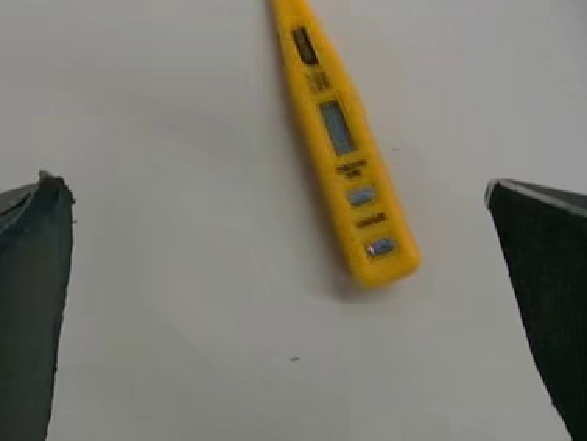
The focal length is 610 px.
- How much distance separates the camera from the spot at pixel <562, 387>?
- Its depth is about 8.5 cm.
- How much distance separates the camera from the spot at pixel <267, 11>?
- Its depth is about 17.4 cm.
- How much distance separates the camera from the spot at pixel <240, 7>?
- Its depth is about 17.4 cm.
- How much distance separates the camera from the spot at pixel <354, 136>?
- Its depth is about 16.2 cm.
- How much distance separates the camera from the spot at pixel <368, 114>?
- Its depth is about 16.9 cm.
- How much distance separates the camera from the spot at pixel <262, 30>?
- Its depth is about 17.2 cm.
